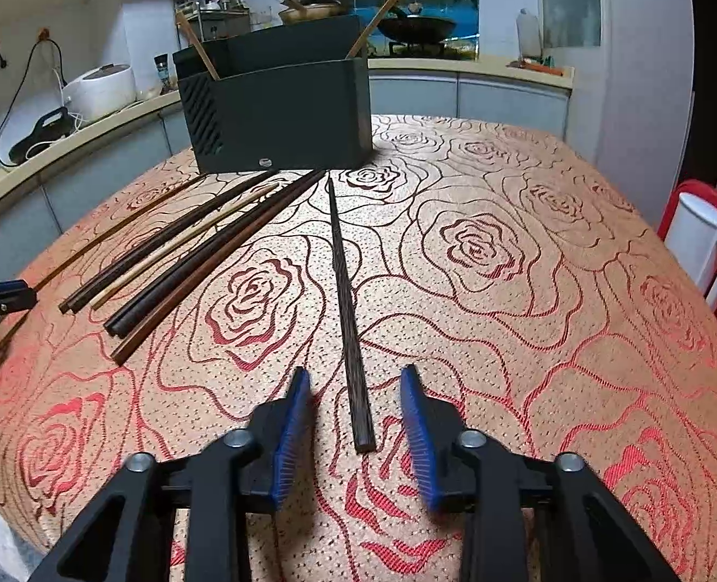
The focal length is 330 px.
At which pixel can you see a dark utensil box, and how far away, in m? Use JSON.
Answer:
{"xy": [282, 114], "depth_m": 0.296}

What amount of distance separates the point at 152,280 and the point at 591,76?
1083mm

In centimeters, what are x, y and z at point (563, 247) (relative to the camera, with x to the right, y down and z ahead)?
(14.3, -3.0, 20.1)

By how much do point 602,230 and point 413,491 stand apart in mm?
249

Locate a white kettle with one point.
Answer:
(705, 244)

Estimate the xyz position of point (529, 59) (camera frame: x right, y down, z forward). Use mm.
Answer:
(760, -1034, 1074)

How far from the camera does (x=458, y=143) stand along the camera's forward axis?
0.389m

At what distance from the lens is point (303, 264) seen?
0.199 metres

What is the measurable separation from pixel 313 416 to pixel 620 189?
40.20 inches

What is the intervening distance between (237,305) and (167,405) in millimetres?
67

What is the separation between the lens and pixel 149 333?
0.532 feet

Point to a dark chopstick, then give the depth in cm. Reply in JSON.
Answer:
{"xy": [345, 287], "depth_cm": 17.9}

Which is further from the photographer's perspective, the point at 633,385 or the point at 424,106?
the point at 424,106

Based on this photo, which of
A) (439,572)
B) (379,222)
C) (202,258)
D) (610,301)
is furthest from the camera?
(379,222)

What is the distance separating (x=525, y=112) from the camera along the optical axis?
896 millimetres

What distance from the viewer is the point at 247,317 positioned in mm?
165

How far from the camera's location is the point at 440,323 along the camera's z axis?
0.155m

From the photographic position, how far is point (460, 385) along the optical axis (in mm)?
128

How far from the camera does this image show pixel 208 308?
173mm

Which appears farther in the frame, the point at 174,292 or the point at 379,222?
the point at 379,222
